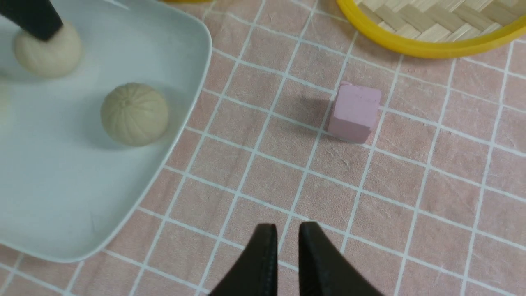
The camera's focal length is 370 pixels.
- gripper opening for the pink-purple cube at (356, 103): 3.6 cm
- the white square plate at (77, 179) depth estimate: 32.0 cm
